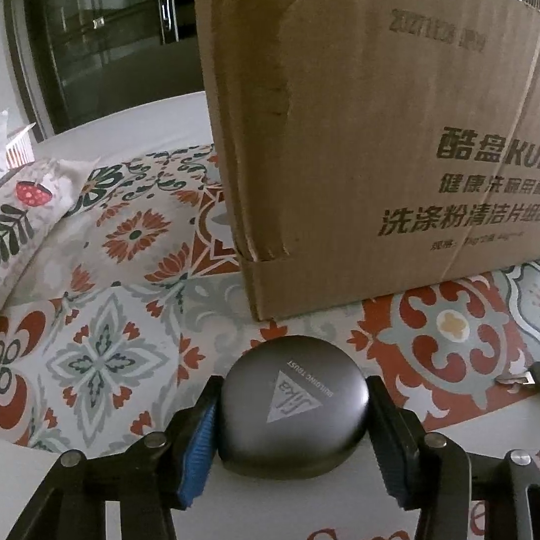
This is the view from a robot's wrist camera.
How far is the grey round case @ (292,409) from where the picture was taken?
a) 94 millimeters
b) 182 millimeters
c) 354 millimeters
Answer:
a
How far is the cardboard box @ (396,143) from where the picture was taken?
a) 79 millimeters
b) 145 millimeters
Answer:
a
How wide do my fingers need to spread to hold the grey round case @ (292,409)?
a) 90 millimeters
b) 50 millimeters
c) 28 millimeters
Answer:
b
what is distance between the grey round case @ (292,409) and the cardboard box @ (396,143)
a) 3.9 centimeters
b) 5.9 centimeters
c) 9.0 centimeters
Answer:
c
